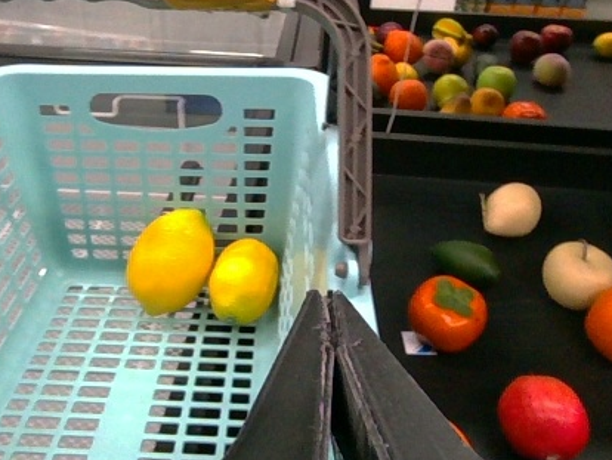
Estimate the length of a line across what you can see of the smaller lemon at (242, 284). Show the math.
True size ~ 7.1 cm
Opposite edges: (238, 323), (248, 238)
Size in pixels = sqrt((248 - 238)**2 + (323 - 238)**2) = 86 px
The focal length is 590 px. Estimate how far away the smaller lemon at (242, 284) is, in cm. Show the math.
Depth = focal length * true size / size in pixels = 590 * 7.1 / 86 = 48.7 cm
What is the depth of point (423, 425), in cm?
6.9
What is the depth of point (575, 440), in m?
0.535
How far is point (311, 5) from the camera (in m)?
0.246
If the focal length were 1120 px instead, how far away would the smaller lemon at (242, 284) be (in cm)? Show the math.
Depth = focal length * true size / size in pixels = 1120 * 7.1 / 86 = 92.5 cm
